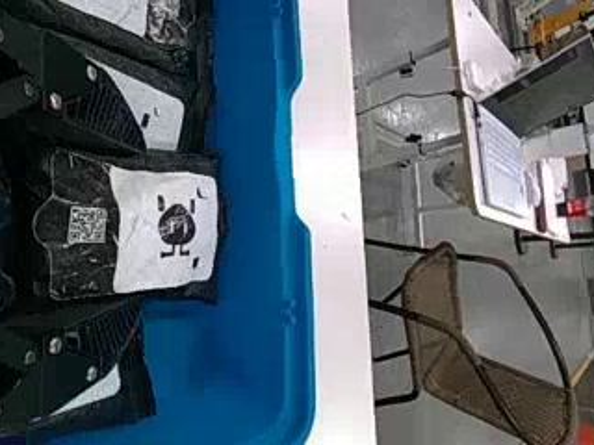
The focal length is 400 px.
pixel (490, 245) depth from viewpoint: 3347 millimetres
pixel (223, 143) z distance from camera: 254 millimetres
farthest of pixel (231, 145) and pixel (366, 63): pixel (366, 63)
